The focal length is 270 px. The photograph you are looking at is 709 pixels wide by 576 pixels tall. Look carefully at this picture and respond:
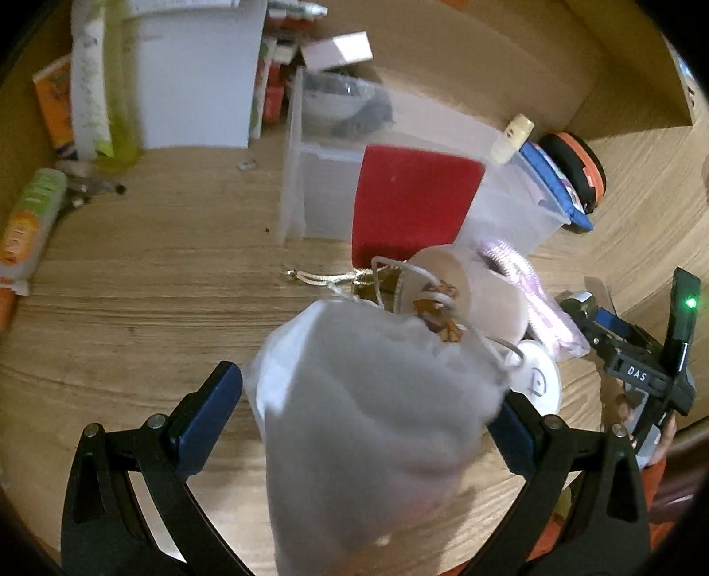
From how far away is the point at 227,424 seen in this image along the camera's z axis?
111 mm

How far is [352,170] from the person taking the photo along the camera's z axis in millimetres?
134

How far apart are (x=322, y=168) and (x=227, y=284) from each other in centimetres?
8.7

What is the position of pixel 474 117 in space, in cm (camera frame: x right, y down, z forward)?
(19.9, -28.0, 35.4)

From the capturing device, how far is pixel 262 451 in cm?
11.0

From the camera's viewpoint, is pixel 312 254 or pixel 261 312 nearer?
pixel 261 312

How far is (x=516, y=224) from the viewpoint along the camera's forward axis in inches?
7.74

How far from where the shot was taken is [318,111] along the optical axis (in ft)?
0.77

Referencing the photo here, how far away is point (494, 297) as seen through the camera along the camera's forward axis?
0.413 ft

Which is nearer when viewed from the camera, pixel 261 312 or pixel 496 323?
pixel 496 323

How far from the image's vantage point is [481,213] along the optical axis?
180 millimetres

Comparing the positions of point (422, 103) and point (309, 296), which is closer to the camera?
point (309, 296)

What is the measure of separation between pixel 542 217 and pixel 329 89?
23.0 centimetres

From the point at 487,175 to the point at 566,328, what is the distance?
0.768 feet

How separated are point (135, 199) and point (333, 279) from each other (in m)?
0.18

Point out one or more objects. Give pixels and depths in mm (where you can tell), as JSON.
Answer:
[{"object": "white drawstring pouch", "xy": [377, 426]}, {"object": "beige cup", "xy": [470, 293], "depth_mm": 114}, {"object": "red box", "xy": [412, 204], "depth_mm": 137}, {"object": "clear plastic bin", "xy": [319, 177]}, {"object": "white box", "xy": [195, 75]}]

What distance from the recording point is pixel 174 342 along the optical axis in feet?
0.40

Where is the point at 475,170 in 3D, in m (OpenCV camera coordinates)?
(0.069, -0.066, 0.133)
